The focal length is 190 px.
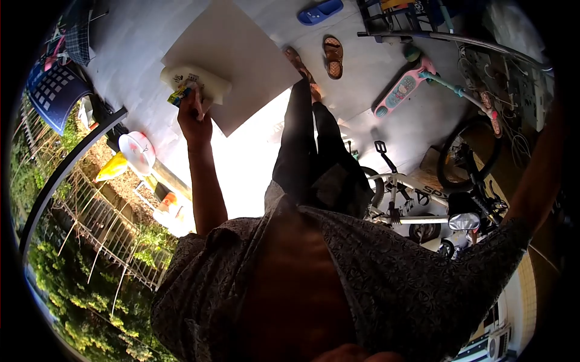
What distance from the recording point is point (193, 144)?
0.37 meters

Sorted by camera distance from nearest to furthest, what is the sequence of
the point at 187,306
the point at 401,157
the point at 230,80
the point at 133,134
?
1. the point at 187,306
2. the point at 230,80
3. the point at 401,157
4. the point at 133,134

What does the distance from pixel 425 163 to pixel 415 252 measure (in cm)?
152.0

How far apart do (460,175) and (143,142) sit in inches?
119.28

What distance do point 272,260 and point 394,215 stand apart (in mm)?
876

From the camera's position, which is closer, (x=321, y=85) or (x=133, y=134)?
(x=321, y=85)

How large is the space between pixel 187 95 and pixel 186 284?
368mm

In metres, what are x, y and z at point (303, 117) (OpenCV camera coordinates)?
(0.043, -0.295, 0.833)

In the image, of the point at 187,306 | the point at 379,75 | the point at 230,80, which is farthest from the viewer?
the point at 379,75

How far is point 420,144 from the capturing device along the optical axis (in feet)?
4.01

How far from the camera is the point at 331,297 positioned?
16.3cm

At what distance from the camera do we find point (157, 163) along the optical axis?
6.364ft

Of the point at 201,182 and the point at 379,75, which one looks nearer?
the point at 201,182

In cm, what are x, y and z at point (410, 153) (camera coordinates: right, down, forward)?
(92.8, -21.6, 126.9)

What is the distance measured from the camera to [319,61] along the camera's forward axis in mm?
988

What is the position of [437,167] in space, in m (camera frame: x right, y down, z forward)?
(1.182, -0.107, 1.191)

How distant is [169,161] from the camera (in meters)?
2.00

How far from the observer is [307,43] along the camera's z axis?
91.6cm

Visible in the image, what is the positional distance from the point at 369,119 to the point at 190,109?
1184 mm

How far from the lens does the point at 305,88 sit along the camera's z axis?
0.93 metres

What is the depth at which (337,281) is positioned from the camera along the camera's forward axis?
0.590 feet

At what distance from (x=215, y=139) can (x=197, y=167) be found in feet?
4.42

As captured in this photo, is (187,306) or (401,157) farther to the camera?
(401,157)
